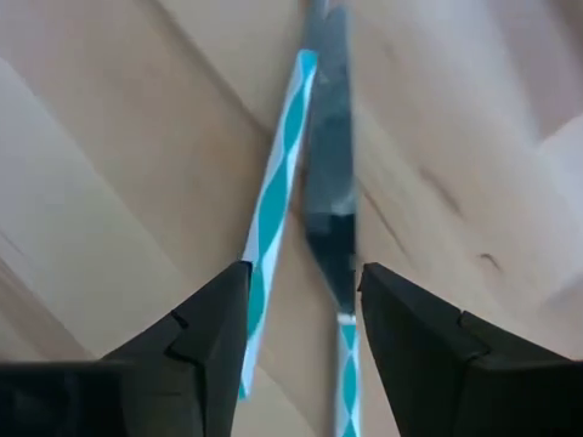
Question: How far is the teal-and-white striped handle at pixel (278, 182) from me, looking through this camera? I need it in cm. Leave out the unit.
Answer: 13.6

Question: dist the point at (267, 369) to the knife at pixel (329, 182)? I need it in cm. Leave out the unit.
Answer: 7.3

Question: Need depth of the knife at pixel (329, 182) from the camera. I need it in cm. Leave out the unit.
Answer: 14.1

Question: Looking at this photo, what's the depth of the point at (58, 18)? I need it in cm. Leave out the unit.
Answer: 12.2

